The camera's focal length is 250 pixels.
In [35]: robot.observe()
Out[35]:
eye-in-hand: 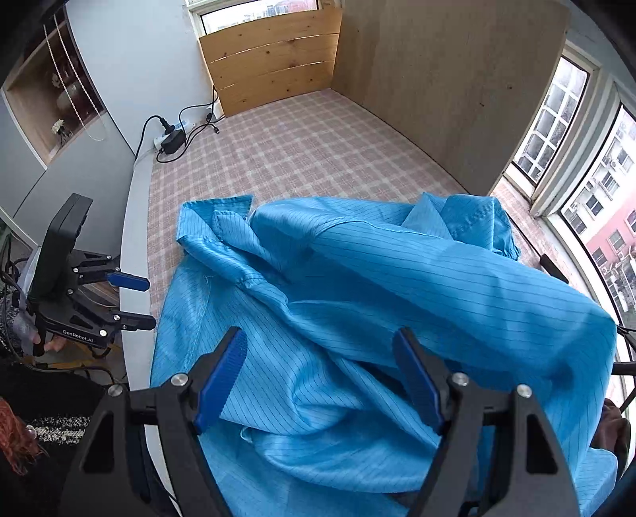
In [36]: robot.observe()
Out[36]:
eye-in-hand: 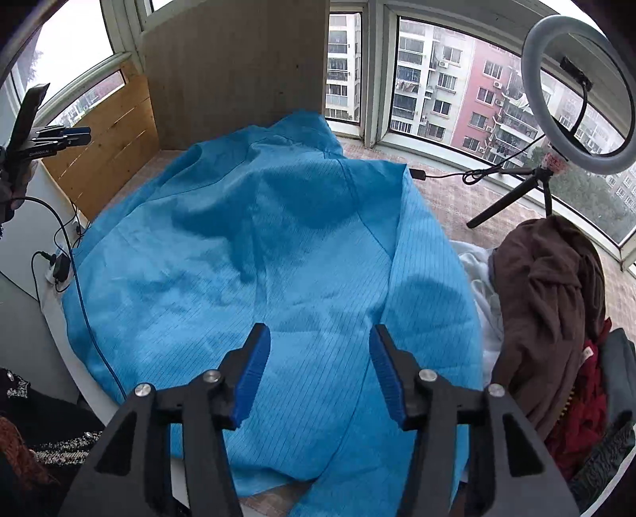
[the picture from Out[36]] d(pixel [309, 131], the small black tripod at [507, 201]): 33.9 cm
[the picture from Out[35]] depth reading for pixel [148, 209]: 36.9 cm
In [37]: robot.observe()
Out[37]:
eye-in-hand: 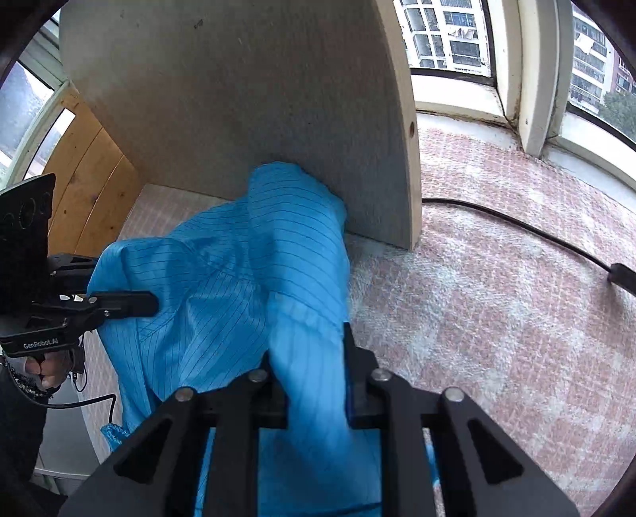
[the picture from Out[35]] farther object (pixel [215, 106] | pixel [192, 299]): pixel [215, 106]
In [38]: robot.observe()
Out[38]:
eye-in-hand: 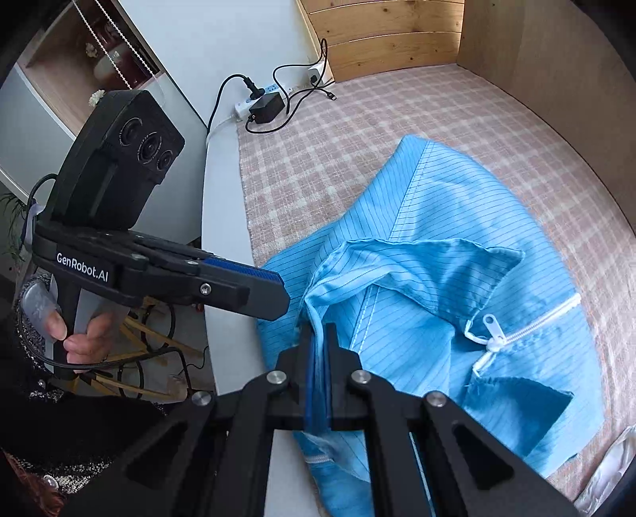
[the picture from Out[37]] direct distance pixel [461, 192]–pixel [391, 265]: 6.6 cm
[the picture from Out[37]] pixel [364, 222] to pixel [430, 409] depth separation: 7.5 cm
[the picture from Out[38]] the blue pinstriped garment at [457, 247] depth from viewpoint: 13.5 cm
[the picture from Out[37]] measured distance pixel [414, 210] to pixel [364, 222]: 3.3 cm
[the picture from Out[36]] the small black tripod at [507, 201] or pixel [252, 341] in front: pixel [252, 341]
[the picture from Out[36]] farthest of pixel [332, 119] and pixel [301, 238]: pixel [332, 119]
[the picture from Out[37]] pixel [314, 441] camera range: 6.8 cm
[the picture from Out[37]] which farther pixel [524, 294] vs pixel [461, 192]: pixel [461, 192]
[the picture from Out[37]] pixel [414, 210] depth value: 11.4 cm
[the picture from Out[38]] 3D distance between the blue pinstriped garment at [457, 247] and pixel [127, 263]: 16.7 cm
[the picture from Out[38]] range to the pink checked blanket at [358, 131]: 29.8 cm
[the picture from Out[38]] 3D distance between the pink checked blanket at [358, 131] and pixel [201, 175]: 41.1 cm
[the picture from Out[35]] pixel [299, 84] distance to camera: 52.4 cm
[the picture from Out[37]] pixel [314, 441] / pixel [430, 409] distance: 4.0 cm
